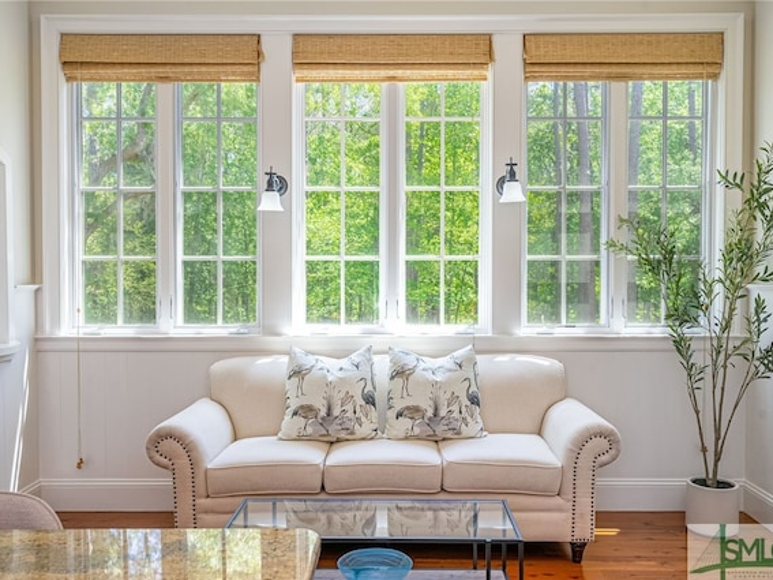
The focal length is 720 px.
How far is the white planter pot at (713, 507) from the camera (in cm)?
374.6
